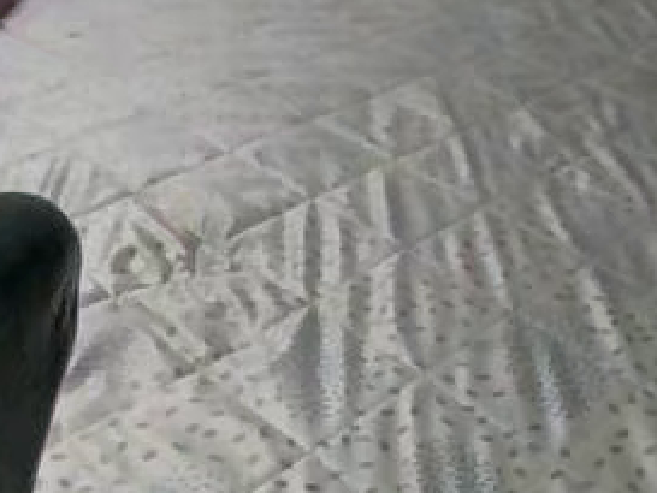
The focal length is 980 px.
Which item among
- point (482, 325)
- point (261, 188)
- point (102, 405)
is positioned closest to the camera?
point (102, 405)

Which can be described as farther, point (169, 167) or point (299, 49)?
point (299, 49)

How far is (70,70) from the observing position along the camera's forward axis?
93.2 cm

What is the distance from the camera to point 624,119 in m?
0.928

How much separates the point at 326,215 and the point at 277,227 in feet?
0.134

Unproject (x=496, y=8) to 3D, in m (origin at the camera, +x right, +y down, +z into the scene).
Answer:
(0.195, -0.277, 1.132)

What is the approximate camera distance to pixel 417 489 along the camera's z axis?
552 millimetres

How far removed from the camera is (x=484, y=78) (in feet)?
3.212

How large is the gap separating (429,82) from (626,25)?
0.995ft

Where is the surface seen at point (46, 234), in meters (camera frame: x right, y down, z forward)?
(-0.027, -0.001, 0.093)

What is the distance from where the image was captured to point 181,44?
0.993 meters

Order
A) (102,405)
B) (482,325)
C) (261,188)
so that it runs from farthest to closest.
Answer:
(261,188) → (482,325) → (102,405)

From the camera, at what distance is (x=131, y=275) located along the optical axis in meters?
0.688

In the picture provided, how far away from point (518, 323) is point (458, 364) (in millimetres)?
64

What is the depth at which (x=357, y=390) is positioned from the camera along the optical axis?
0.611 m

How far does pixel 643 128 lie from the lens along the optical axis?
917 millimetres

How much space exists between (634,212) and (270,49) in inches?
15.90

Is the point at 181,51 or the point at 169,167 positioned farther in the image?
the point at 181,51

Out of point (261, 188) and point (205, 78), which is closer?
point (261, 188)

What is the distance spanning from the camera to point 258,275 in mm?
697

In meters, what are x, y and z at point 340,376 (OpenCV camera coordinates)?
(0.007, 0.080, 0.620)

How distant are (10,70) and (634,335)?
1.996ft

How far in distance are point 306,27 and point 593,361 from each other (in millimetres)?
544
